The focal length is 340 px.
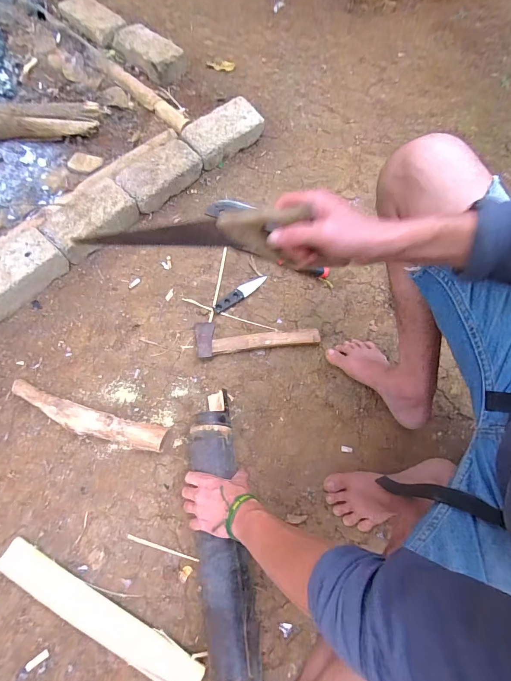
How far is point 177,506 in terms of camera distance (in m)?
0.651

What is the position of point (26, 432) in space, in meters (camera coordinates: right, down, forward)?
(-0.469, 0.188, 0.694)

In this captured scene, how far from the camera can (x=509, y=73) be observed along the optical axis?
44.63 inches

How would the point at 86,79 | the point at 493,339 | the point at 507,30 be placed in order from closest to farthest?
the point at 493,339, the point at 86,79, the point at 507,30

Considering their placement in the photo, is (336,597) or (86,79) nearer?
(336,597)

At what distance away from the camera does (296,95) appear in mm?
1055

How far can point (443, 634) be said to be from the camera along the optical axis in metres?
0.218

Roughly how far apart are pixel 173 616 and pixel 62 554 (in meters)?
0.226

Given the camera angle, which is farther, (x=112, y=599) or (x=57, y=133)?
(x=57, y=133)

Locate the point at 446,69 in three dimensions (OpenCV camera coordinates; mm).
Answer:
(620, -881, 1120)

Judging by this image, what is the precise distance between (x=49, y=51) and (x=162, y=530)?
1334 mm

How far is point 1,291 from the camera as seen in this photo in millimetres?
712

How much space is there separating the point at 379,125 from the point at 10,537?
134.0 cm

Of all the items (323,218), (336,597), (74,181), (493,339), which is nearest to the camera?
(336,597)

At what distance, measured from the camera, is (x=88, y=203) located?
2.639 ft

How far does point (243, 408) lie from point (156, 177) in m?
0.592

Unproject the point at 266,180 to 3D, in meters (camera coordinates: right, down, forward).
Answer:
(0.029, -0.436, 0.932)

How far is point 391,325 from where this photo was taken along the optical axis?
0.790m

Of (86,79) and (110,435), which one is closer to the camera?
(110,435)

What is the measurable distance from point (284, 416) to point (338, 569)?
0.409m

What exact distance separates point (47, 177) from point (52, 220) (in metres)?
0.150

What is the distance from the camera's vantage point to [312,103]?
1034mm

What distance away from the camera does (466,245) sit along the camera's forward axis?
0.365m
